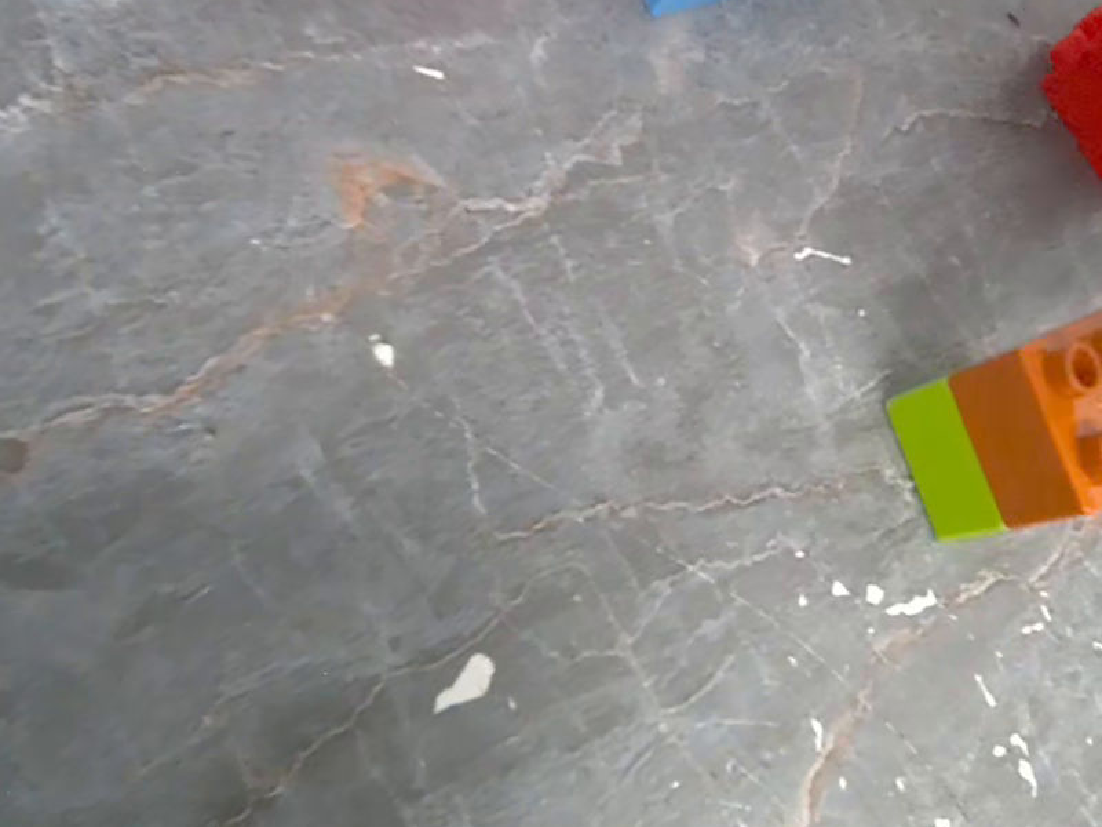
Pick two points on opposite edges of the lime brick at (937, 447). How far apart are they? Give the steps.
Real size: about 3.2 cm
Endpoints: (914, 389), (972, 536)
Size in the image = sqrt((972 - 914)^2 + (536 - 389)^2) = 158 px
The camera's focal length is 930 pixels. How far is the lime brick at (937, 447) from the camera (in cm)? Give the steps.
Distance = focal length * real size / size in the image = 930 * 3.2 / 158 = 18.8 cm
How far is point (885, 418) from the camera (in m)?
0.206
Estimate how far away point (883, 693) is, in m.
0.190
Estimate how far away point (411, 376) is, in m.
0.161
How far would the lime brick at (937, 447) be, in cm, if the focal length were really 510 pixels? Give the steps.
Distance = focal length * real size / size in the image = 510 * 3.2 / 158 = 10.3 cm
